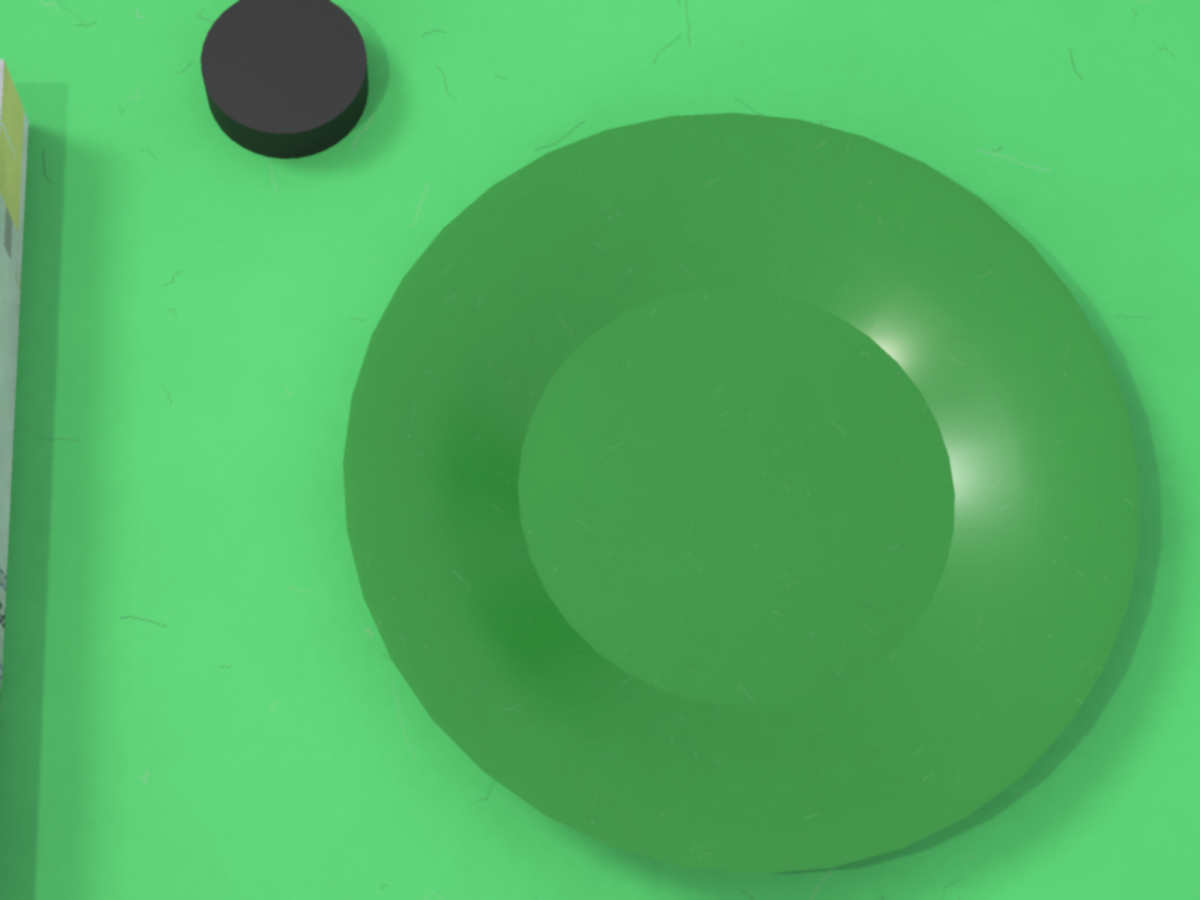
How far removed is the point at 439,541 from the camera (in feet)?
1.443

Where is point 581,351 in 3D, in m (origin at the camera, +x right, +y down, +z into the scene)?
(-0.004, -0.022, 0.465)

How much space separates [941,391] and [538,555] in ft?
0.318

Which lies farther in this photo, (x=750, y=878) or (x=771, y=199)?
(x=771, y=199)

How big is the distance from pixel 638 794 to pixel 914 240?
14.0 centimetres

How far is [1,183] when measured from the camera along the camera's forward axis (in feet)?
1.465

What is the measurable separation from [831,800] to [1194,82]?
0.201 m

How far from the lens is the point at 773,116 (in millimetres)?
492

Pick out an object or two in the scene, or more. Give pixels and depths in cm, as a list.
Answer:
- cap [285,75]: 47.4 cm

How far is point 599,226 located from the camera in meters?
0.467

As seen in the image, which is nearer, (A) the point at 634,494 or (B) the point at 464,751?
(B) the point at 464,751

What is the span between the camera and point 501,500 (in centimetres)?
45.0

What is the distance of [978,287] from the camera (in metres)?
0.466

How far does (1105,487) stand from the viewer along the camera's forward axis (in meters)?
0.449

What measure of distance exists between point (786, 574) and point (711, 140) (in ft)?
0.324

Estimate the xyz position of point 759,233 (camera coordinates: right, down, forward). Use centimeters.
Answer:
(3.6, -4.8, 47.1)

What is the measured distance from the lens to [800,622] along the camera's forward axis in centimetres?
44.7
